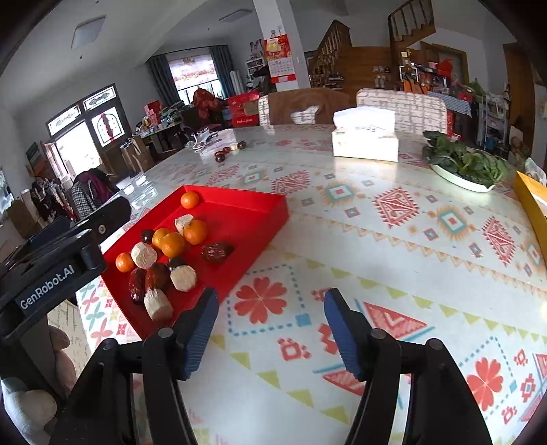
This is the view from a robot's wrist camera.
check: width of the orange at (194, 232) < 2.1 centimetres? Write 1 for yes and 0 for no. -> 0
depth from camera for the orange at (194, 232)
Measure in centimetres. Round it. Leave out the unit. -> 27
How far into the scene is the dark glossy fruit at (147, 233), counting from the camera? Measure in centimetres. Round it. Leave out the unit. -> 31
